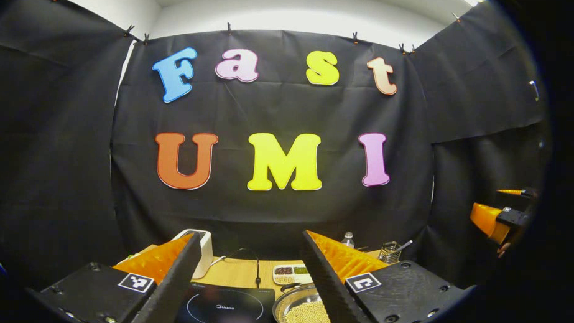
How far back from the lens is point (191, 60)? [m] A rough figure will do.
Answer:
around 0.86 m
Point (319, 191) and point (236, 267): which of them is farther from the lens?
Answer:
point (319, 191)
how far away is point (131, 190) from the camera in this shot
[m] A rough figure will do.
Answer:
around 0.74 m
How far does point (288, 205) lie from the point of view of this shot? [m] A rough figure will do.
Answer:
around 0.91 m
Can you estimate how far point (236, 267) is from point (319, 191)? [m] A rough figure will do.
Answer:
around 0.53 m
